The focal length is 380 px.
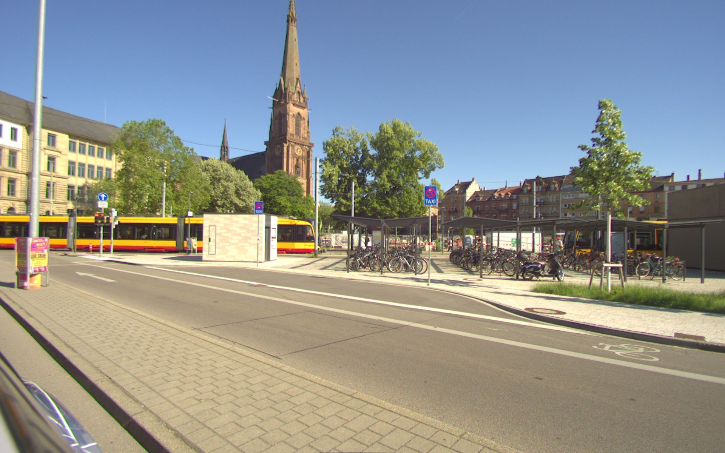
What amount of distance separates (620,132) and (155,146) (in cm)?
7086

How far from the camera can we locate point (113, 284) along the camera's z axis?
11.9 m

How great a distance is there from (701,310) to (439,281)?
7.52m

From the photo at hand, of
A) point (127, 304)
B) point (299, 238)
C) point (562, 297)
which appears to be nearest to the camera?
point (127, 304)

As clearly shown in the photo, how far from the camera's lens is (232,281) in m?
13.4

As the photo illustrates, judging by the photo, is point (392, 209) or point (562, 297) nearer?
point (562, 297)

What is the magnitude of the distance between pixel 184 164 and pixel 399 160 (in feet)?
116

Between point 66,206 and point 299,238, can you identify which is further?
point 66,206

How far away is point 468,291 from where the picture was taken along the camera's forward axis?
437 inches

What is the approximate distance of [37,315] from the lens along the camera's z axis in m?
6.35

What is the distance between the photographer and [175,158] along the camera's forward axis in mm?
62734

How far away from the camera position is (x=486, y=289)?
1205cm

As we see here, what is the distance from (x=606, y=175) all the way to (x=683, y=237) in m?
17.2

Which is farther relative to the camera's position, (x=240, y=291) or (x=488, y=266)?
(x=488, y=266)

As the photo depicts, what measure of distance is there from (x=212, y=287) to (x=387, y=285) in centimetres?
551

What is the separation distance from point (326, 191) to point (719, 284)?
5122 centimetres

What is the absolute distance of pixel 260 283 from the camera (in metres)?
13.0

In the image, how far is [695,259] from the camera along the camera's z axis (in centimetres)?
2182

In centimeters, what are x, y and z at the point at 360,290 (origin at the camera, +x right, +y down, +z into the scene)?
(11, 190, 1137)

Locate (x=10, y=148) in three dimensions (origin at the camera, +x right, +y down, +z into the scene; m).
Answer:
(-55.64, -11.92, 60.45)

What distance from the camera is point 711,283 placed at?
1519 centimetres

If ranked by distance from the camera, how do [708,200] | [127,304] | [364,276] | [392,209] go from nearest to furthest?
1. [127,304]
2. [364,276]
3. [708,200]
4. [392,209]

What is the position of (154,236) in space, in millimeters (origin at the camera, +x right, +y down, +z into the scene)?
(-20074, 1063, 37301)
